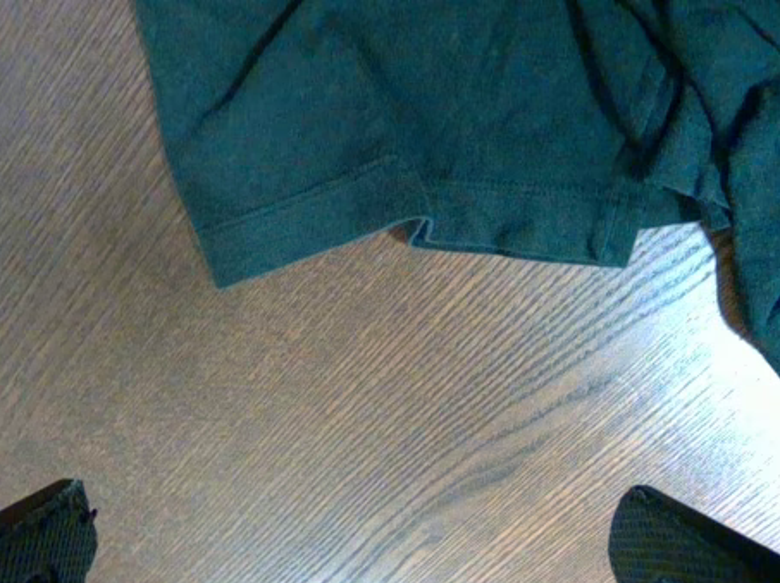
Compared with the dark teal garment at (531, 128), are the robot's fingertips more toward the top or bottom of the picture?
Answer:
bottom
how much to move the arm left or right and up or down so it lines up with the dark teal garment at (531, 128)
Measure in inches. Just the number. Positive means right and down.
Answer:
[2.5, -1.9]
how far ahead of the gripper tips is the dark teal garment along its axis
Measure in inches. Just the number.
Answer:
5.3
